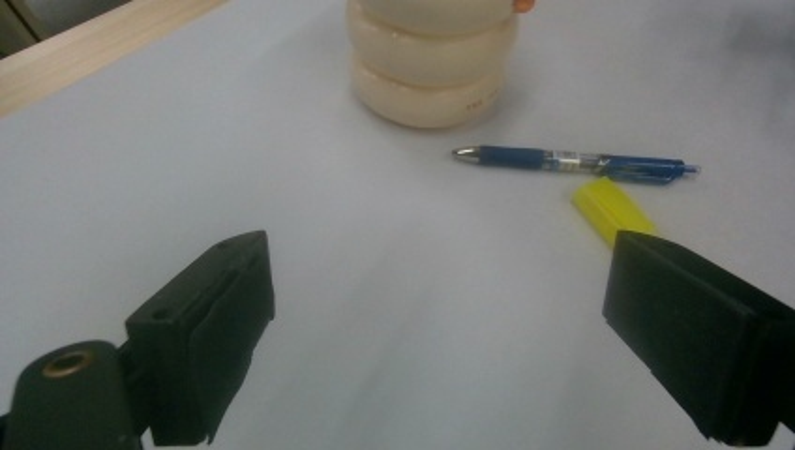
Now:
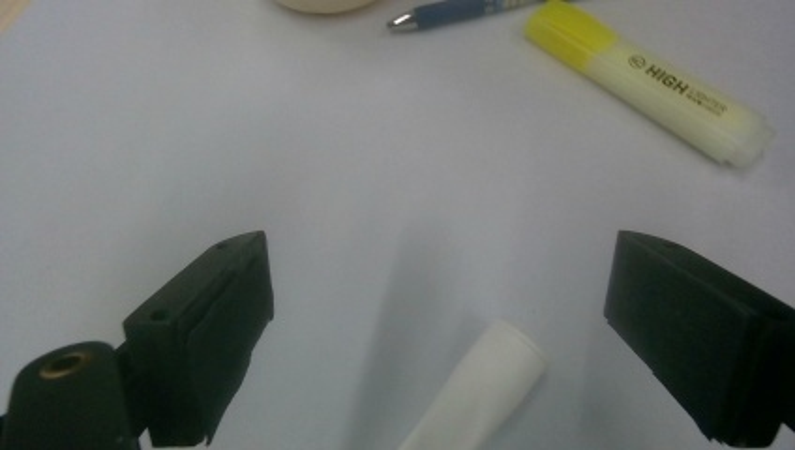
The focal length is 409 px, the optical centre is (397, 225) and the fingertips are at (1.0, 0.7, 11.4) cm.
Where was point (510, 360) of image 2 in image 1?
out of view
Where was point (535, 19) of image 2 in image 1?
[583, 189]
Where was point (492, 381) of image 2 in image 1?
out of view
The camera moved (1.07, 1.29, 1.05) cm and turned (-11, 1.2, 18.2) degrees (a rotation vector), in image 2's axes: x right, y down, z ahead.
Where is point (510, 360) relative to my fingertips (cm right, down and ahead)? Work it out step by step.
Same point in image 1: out of view, so can't triangulate
Depth by eye: about 14.4 cm
Right of the camera = (x - centre x) * depth / focal length = (510 - 397) * 14.4 / 409 = 4.0 cm
Down from the camera = (y - centre y) * depth / focal length = (360 - 225) * 14.4 / 409 = 4.8 cm
Offset = (right, down, depth) - fingertips = (4.0, 4.8, 14.4) - (1.0, 0.7, 11.4) = (3.0, 4.1, 3.0) cm
Would the fingertips close on that exact spot? no
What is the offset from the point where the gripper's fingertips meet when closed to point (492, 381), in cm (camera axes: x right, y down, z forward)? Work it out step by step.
Same point in image 1: out of view, so can't triangulate
Depth by eye: about 14.3 cm
Right of the camera = (x - centre x) * depth / focal length = (492 - 397) * 14.3 / 409 = 3.3 cm
Down from the camera = (y - centre y) * depth / focal length = (381 - 225) * 14.3 / 409 = 5.5 cm
Offset = (right, down, depth) - fingertips = (3.3, 5.5, 14.3) - (1.0, 0.7, 11.4) = (2.3, 4.8, 2.9) cm
Would the fingertips close on that exact spot? no
